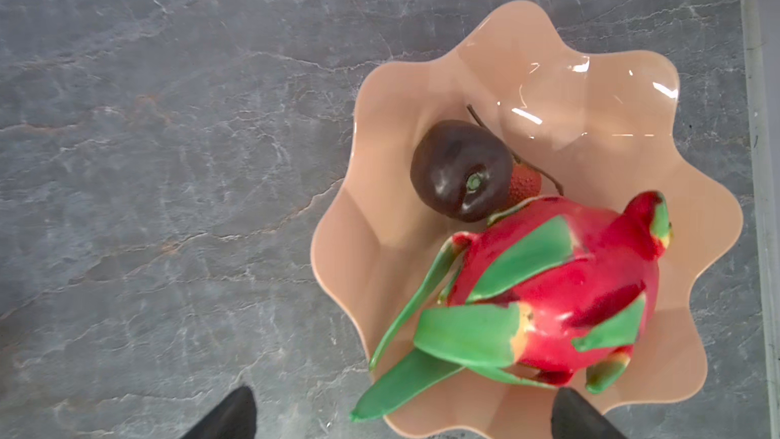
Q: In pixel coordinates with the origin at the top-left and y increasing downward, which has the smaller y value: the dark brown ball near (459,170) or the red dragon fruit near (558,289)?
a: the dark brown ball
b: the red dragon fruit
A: a: the dark brown ball
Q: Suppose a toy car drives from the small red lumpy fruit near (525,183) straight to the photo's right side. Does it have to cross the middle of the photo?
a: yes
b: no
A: b: no
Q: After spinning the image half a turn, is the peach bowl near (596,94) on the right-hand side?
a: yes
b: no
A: b: no
